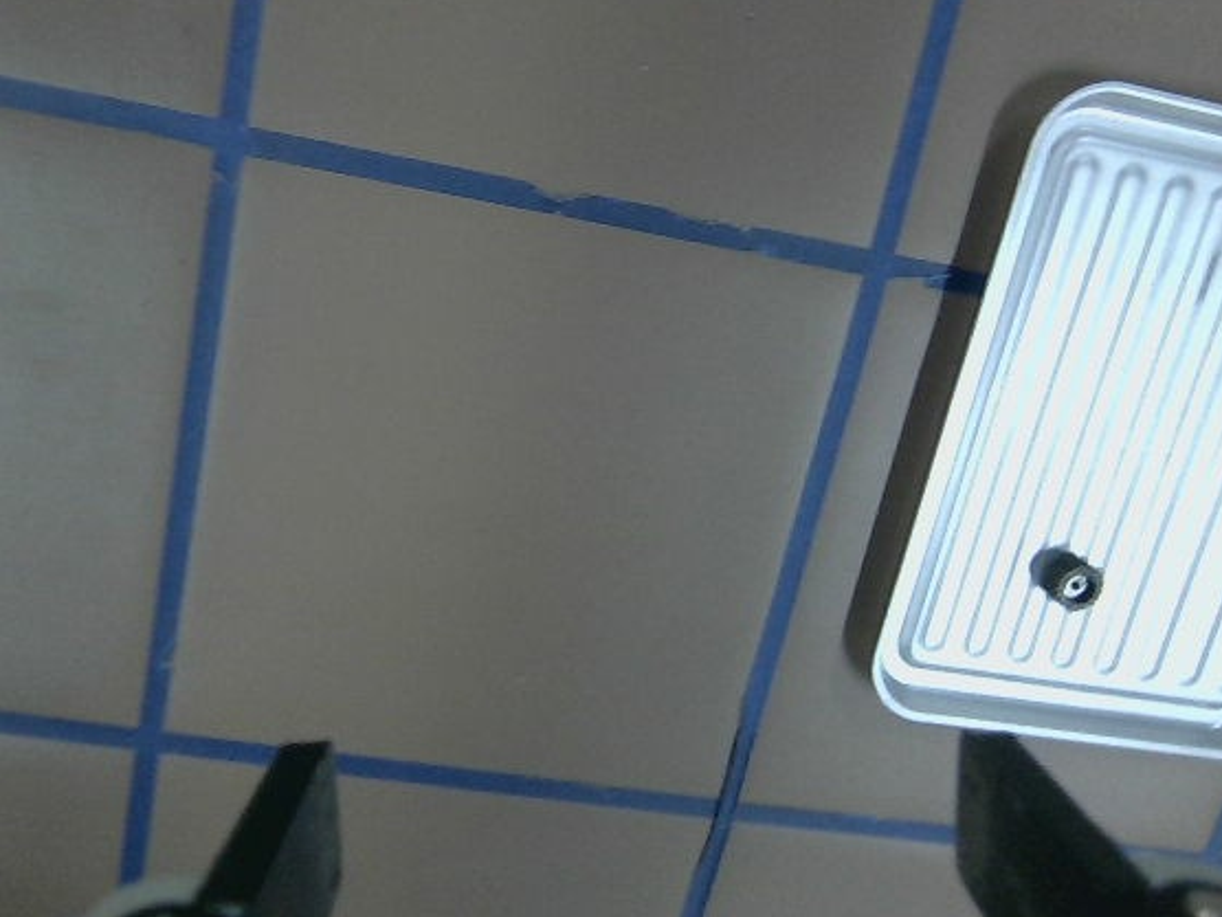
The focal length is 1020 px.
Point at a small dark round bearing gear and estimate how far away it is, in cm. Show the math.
Pixel: (1064, 572)
Edge pixels: (1035, 554), (1095, 599)
Span in the image = sqrt((1095 - 1035)^2 + (599 - 554)^2) = 75 px
Real span ≈ 3.0 cm
Distance = focal length * real span / span in the image = 1020 * 3.0 / 75 = 40.8 cm
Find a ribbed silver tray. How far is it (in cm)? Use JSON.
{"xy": [1135, 394], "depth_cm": 40.9}
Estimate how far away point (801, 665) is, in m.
0.429
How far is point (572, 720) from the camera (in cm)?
42.6
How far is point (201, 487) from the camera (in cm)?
38.7
